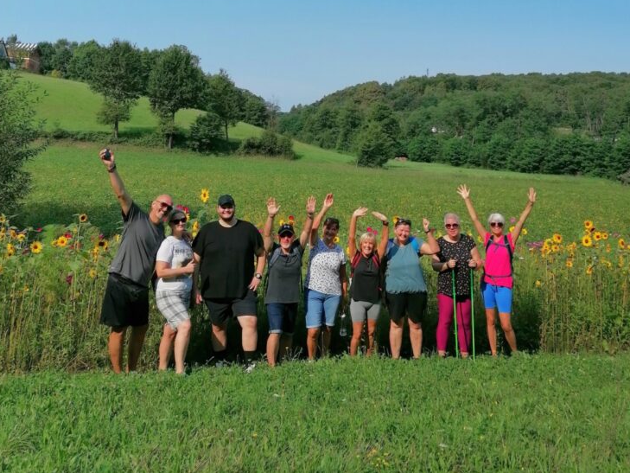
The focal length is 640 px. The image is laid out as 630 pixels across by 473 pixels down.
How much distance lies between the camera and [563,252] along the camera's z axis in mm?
8573

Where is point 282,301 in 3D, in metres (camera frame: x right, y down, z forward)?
(-0.35, 0.70, 6.83)

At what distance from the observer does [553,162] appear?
3049 inches

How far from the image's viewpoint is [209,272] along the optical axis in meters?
6.63

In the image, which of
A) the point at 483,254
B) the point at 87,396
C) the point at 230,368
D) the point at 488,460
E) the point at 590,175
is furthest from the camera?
the point at 590,175

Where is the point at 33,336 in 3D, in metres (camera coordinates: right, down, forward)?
(-2.78, 0.99, 6.26)

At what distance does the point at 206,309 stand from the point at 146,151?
55358 mm

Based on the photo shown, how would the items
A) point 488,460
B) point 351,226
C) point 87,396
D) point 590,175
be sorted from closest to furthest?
point 488,460 → point 87,396 → point 351,226 → point 590,175

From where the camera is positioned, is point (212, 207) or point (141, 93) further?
point (141, 93)

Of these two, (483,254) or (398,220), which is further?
(483,254)

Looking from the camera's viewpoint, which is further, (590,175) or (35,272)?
(590,175)

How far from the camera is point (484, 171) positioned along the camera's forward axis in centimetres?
7210

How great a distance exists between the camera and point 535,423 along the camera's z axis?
15.1 ft

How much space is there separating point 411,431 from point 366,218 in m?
18.5

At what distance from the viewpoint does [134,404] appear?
484cm

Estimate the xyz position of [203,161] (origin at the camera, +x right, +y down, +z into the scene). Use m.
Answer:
(-9.46, -6.38, 53.81)

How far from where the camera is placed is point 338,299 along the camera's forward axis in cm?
710

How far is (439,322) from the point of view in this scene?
7.48 meters

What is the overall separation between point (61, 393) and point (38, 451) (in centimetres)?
123

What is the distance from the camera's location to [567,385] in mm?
5681

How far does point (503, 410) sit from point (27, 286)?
4604mm

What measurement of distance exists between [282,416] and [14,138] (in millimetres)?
10429

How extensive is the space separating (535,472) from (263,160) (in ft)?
192
